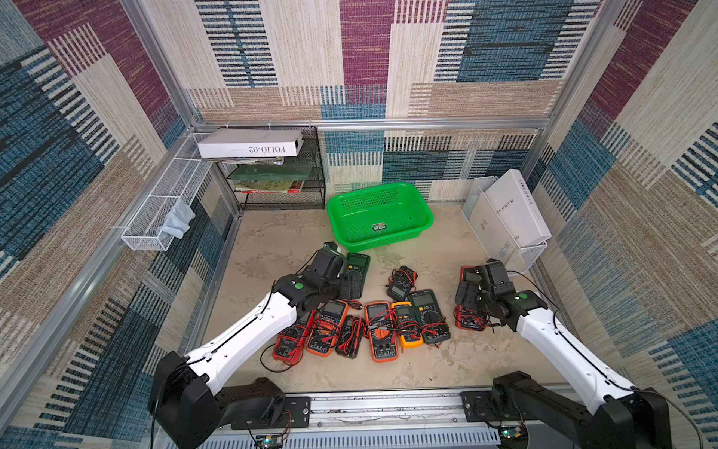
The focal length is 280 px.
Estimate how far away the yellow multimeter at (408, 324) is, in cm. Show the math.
True size ≈ 14.4 cm
Edges: (402, 301), (413, 348)
Size in the image = √((413 - 402)² + (348 - 301)²) = 48 px
Depth = focal length · true size / size in the image = 280 · 14.4 / 48 = 84.0 cm
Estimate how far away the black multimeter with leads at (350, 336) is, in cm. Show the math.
True size ≈ 11.6 cm
Edges: (345, 356), (356, 316)
Size in the image = √((356 - 345)² + (356 - 316)²) = 41 px
Depth = focal length · true size / size in the image = 280 · 11.6 / 41 = 79.2 cm
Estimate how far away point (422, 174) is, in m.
1.163
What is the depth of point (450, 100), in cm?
92.0
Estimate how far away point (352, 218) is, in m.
1.176
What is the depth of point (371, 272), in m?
1.032
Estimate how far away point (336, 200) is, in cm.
114.2
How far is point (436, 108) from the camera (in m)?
0.940
